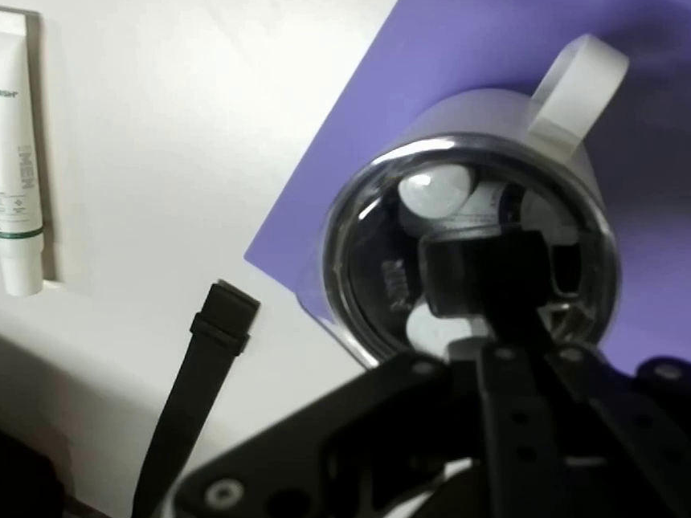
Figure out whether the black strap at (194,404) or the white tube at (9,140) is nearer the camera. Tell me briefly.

The white tube is closer to the camera.

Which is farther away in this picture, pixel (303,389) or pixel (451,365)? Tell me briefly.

My answer is pixel (303,389).

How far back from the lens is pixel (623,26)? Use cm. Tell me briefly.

Approximately 21.5 cm.

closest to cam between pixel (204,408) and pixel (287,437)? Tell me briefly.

Pixel (287,437) is closer.

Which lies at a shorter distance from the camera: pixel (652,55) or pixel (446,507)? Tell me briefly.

Pixel (446,507) is nearer the lens.

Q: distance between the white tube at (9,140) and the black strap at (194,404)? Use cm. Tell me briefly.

Approximately 16.9 cm.

